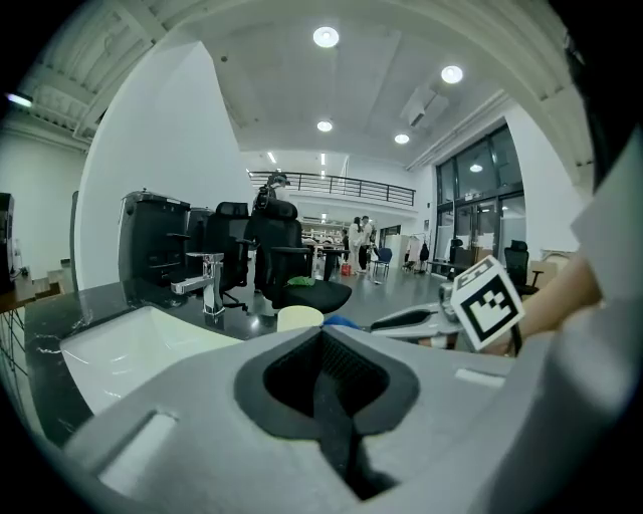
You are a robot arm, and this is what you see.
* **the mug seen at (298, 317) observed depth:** 0.25 meters.
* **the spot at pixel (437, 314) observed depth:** 0.17 meters.
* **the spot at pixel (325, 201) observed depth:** 6.08 meters.
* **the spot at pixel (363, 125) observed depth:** 4.79 meters.
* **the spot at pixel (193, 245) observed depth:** 1.44 meters.
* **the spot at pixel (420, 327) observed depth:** 0.16 meters.
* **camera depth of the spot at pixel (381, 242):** 7.68 meters.
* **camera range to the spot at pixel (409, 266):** 5.70 meters.
